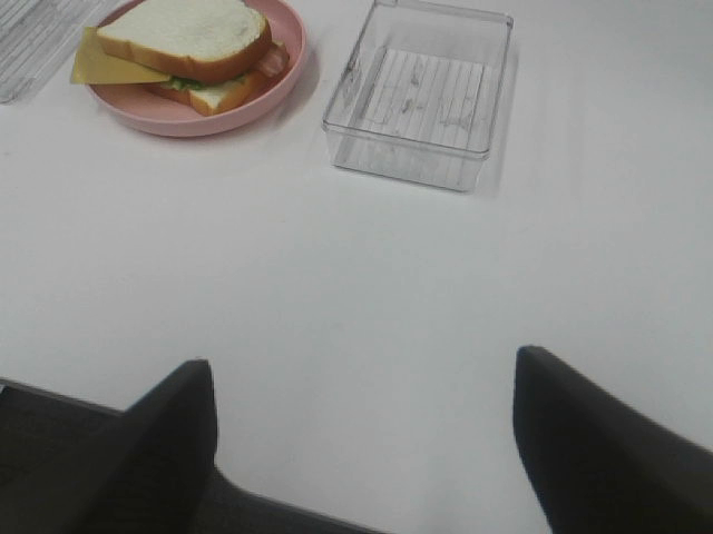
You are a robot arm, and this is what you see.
Tell me how far into the scene the point at (x=204, y=188) sits, measured from the camera. (in centimetres)
=> 45.8 centimetres
Could you estimate how far the point at (x=222, y=32) is from the camera, in centimetres?
=> 48.6 centimetres
Let me check the distance from the point at (x=222, y=32) to the point at (x=305, y=421). (in centimetres)
=> 33.6 centimetres
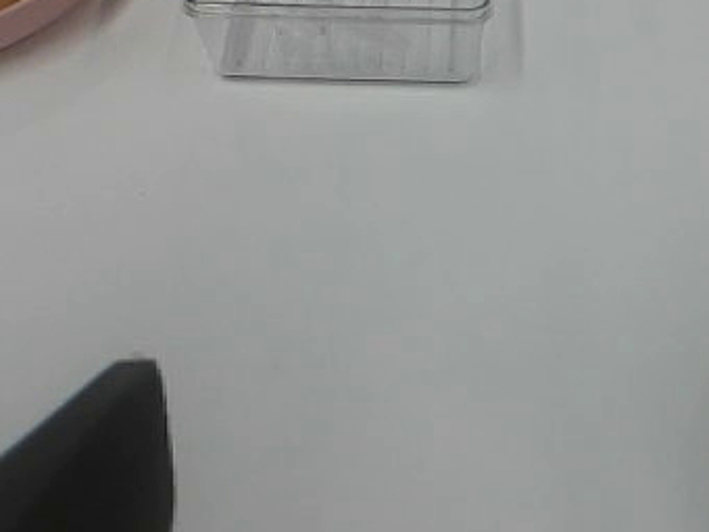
Tell me how far into the scene the point at (x=601, y=23) sits, measured from the camera. (in centimetres)
=> 48.4 centimetres
Could you estimate how far the point at (x=445, y=228) is from the camera, in centimetres?
=> 42.5 centimetres
Let me check the distance from the point at (x=514, y=49) to the point at (x=601, y=23). (in centimetres)
=> 4.6 centimetres
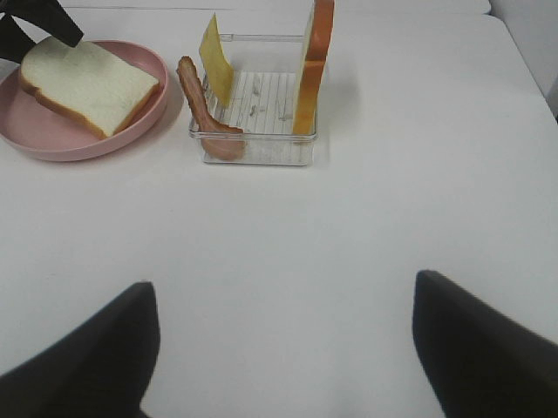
Tell me how far into the scene the point at (x=2, y=150) sits, measured from the camera. (in centimetres)
=> 50.2 centimetres
Could you estimate how far the point at (x=473, y=264) is from the camera, in centimetres?
=> 39.4 centimetres
Let me check the distance from the point at (x=473, y=264) to the point at (x=417, y=273). (in centimetres)
=> 5.3 centimetres
